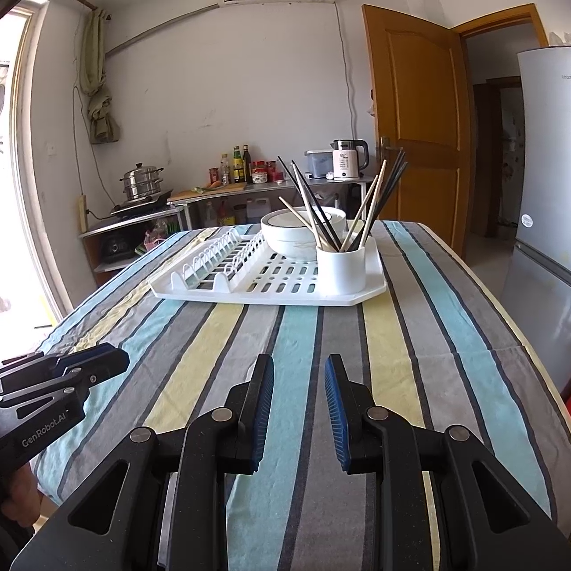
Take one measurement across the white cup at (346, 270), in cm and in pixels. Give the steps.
True span ≈ 6.4 cm
Endpoints: (318, 272), (365, 270)
Span in pixels = √((365 − 318)² + (272 − 270)²) = 47 px
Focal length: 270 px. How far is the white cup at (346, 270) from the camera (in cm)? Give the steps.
Distance from the camera = focal length × true span ÷ span in pixels = 270 × 6.4 ÷ 47 = 36.8 cm
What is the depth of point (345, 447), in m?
0.069
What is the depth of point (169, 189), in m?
1.610
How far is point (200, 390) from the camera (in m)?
0.244
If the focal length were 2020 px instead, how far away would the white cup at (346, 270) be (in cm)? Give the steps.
Distance from the camera = focal length × true span ÷ span in pixels = 2020 × 6.4 ÷ 47 = 275.1 cm
